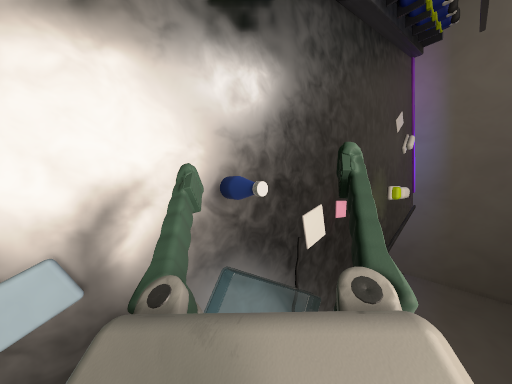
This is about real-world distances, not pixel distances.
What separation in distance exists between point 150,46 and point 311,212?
1.869ft

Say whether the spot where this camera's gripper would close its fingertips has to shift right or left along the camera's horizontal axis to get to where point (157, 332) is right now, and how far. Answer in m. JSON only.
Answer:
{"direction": "left", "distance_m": 0.037}

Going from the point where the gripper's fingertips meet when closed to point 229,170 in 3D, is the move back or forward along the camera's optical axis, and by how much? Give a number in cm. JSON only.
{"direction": "forward", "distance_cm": 24.5}

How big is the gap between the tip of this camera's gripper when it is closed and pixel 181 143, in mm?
237

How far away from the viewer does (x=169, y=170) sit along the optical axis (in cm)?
33.7

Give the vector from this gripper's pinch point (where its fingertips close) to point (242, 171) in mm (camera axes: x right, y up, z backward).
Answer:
(-40, 26, -269)

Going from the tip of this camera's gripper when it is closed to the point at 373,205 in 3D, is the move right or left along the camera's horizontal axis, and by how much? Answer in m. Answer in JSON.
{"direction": "right", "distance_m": 0.052}

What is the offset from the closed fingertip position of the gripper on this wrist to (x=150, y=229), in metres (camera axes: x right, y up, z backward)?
(-0.187, -0.085, -0.145)

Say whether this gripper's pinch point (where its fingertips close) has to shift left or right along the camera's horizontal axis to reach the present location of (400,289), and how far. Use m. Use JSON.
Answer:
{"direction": "right", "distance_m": 0.041}

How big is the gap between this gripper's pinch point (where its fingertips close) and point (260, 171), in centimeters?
30.8

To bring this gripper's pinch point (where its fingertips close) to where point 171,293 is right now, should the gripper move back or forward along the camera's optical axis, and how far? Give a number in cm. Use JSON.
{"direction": "back", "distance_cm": 10.1}

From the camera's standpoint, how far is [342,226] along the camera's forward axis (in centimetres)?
80.7

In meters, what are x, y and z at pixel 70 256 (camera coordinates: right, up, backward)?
(-0.252, -0.088, -0.257)

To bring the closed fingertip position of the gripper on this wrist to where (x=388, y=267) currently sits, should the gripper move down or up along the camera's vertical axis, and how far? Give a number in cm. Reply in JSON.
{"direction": "down", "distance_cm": 5.0}

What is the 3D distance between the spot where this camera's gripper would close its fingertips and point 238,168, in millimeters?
267

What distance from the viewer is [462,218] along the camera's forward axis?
8.080 ft

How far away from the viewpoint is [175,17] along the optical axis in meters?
0.333

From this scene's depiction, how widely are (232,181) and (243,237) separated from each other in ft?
0.502

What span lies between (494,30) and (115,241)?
3.521 metres

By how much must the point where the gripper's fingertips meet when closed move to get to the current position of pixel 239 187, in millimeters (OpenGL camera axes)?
(-40, -13, -186)
